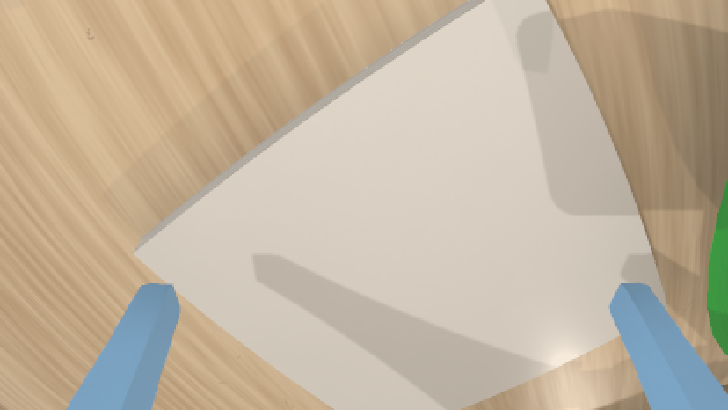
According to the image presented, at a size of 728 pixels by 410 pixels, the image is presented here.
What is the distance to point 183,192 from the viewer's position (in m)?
0.104

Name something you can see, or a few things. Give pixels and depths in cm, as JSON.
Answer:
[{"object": "tile", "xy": [422, 224], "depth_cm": 10.1}]

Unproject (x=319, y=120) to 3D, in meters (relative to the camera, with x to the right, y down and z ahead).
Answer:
(-0.008, -0.016, 0.088)

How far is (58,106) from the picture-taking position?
0.091 meters

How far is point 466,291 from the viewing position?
112 mm

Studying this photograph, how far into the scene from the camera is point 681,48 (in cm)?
8.3

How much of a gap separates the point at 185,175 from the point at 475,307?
77 mm

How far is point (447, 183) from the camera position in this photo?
0.313 feet

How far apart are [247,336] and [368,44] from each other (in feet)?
0.266

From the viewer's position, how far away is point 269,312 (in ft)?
0.380

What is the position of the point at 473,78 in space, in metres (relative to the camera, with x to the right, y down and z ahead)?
(0.020, -0.023, 0.083)

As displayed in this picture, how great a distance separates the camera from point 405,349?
0.407 feet

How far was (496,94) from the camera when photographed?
0.277ft

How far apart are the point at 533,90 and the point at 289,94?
0.047 metres
